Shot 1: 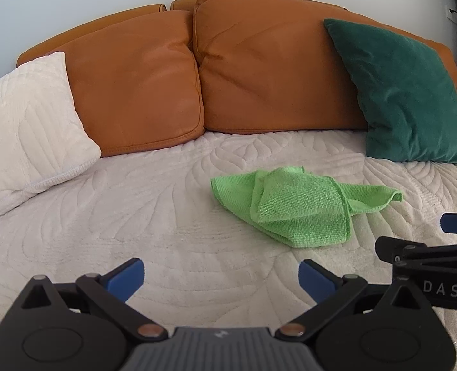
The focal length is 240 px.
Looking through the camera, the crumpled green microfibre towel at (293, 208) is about 0.20 meters away.
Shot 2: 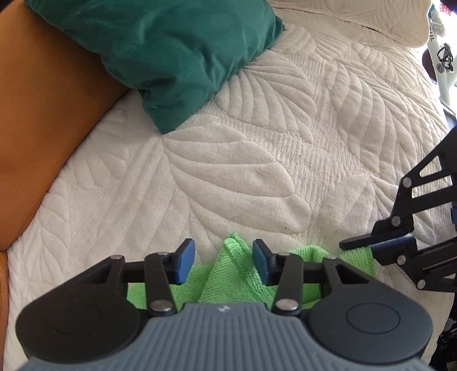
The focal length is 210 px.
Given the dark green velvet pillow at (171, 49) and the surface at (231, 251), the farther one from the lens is the dark green velvet pillow at (171, 49).
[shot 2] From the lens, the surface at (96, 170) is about 0.23 meters away.
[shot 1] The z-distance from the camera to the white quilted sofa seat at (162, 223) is 0.26 meters.
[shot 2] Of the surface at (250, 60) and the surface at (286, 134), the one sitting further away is the surface at (250, 60).
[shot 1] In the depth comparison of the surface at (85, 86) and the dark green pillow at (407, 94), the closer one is the dark green pillow at (407, 94).
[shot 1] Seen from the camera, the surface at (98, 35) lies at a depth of 0.49 meters.
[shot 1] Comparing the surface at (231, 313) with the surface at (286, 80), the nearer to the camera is the surface at (231, 313).
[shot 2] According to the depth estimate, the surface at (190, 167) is 0.21 meters from the camera.
